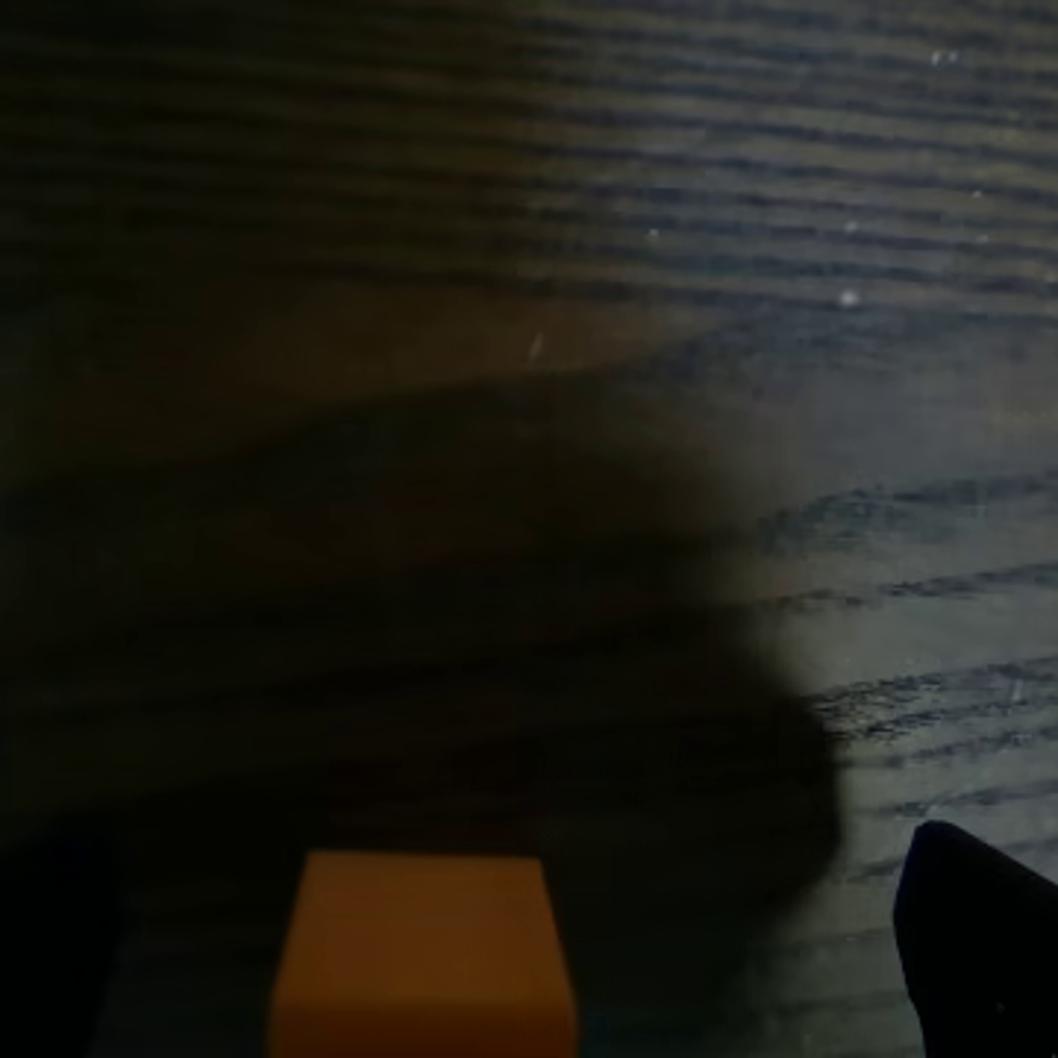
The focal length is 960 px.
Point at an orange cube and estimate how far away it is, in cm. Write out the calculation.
Pixel: (421, 947)
Edge pixels: (283, 955), (562, 955)
Apparent size = 562 - 283 = 279 px
Physical size ≈ 2.4 cm
Distance = focal length · physical size / apparent size = 960 · 2.4 / 279 = 8.3 cm
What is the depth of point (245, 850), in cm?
10.2
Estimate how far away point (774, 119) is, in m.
0.096
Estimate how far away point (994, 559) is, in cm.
10.4
